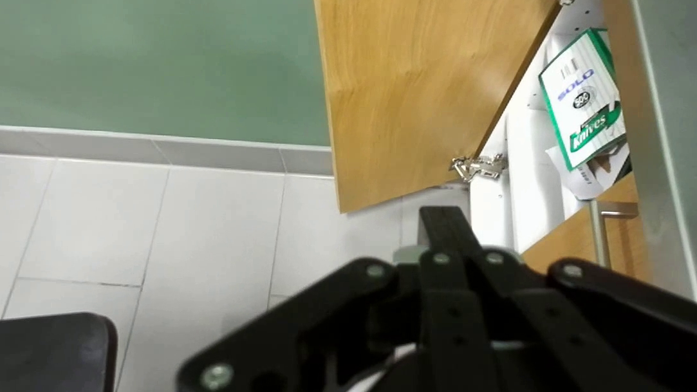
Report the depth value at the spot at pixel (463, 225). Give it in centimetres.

15.2

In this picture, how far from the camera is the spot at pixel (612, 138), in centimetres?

43.1

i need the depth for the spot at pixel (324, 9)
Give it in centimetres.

45.8

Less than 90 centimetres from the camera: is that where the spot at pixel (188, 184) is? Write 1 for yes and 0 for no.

0

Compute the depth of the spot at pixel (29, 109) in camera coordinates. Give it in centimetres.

110.9

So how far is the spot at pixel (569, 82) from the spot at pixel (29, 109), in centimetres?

115.5

